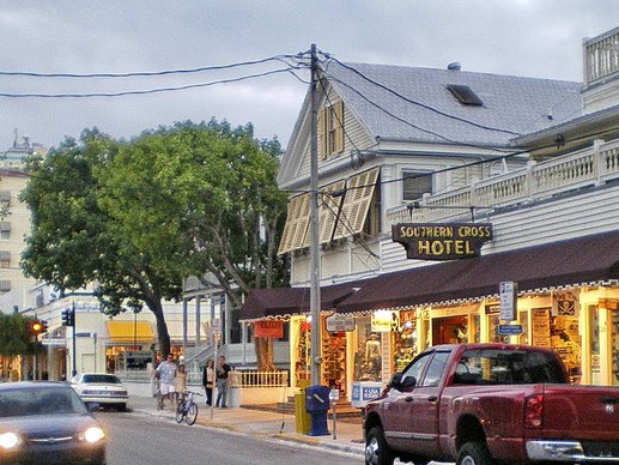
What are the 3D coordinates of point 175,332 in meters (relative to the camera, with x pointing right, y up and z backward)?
(-7.92, -5.91, -70.75)

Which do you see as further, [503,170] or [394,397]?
[503,170]

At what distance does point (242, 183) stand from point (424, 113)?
743 centimetres

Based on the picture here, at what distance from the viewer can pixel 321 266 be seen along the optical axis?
127 ft

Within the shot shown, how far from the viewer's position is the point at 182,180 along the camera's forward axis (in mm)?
38221

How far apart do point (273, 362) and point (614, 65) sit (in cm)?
2258

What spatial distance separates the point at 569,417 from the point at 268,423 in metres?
20.4

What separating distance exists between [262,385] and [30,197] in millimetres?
17893

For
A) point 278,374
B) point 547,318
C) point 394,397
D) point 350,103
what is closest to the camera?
point 394,397

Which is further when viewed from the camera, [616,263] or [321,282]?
[321,282]

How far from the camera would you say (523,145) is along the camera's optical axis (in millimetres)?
29452

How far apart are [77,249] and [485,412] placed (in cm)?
3986

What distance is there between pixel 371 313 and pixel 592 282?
468 inches

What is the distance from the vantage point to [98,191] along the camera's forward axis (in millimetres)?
48430

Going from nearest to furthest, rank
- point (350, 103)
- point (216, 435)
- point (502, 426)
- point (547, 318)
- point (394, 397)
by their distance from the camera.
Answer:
1. point (502, 426)
2. point (394, 397)
3. point (547, 318)
4. point (216, 435)
5. point (350, 103)

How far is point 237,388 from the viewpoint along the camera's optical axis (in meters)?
42.4

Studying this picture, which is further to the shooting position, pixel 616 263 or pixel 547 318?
pixel 547 318

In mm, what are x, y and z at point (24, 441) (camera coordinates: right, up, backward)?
(-3971, -2909, -16616)

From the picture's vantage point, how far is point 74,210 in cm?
5166

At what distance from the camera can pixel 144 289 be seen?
2083 inches

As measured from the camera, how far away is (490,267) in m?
25.1

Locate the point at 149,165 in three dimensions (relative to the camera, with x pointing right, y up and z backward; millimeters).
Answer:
(-5270, 2170, -39746)

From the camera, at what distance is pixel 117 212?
39.8 m
